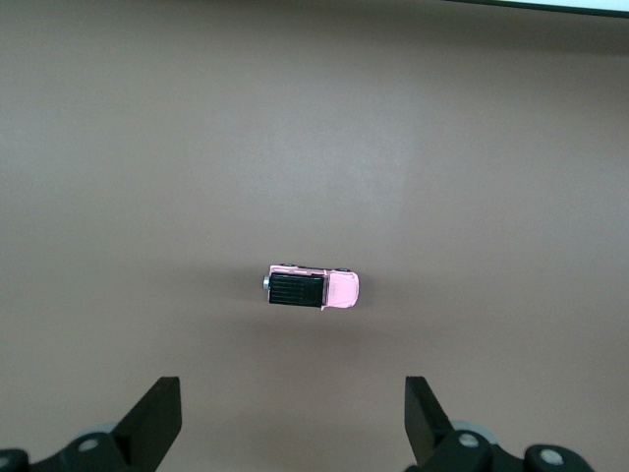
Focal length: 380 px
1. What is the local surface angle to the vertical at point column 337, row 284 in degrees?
75 degrees
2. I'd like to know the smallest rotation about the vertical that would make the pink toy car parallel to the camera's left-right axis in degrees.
5 degrees
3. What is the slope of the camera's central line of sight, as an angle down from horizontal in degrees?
86 degrees
